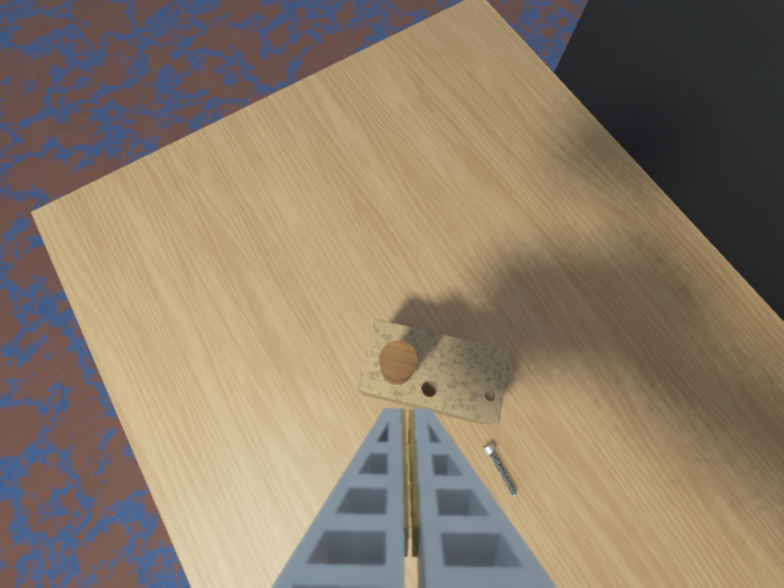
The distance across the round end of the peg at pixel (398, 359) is 21 millimeters.
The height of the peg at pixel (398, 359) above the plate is 42 millimeters.
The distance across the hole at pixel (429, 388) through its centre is 10 millimeters.
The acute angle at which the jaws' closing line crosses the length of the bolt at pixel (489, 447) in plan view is 61 deg.
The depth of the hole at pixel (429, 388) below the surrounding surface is 15 millimeters.
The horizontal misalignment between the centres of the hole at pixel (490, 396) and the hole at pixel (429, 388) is 38 millimeters.
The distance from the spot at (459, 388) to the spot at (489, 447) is 77 millimeters.
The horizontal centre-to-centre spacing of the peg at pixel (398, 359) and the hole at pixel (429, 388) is 24 millimeters.
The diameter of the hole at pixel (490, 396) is 6 millimeters.
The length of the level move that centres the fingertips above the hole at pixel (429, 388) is 28 millimeters.
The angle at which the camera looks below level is 73 deg.
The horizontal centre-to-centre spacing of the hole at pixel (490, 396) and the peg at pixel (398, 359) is 61 millimeters.
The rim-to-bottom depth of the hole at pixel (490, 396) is 4 millimeters.
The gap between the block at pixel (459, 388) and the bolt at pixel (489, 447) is 17 millimeters.
